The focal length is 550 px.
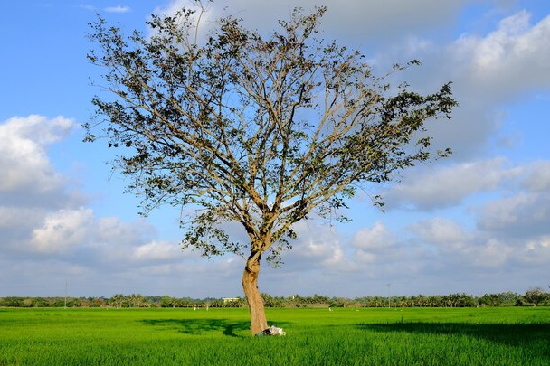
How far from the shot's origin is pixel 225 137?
2949cm

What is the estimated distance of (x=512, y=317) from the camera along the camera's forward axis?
2021 inches

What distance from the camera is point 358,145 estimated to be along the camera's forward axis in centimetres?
2955

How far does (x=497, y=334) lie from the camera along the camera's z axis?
2448cm

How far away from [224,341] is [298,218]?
9.13 meters

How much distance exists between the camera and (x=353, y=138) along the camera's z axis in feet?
96.6

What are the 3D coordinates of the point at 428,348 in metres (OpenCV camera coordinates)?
(5.03, 5.43, 18.03)

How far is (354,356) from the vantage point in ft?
52.6

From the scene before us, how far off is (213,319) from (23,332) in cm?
2401

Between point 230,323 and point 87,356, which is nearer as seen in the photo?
point 87,356

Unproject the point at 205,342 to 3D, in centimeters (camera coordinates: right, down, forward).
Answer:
(-287, 661, 2280)

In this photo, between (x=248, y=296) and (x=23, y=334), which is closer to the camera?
(x=248, y=296)

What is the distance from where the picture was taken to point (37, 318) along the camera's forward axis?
65883 millimetres

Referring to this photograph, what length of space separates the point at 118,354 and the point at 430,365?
9.88m

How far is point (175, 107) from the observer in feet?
97.3

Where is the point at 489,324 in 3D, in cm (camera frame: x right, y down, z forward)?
(1370, 905, 3505)

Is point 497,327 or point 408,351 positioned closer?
point 408,351

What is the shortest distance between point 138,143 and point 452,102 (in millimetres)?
17700

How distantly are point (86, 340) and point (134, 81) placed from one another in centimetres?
1447

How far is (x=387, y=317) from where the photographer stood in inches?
2749

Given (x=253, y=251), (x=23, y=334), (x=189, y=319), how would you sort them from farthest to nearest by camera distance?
(x=189, y=319)
(x=23, y=334)
(x=253, y=251)

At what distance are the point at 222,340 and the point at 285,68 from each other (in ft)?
49.3

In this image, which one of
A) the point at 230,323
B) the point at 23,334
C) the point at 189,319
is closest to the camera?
the point at 23,334
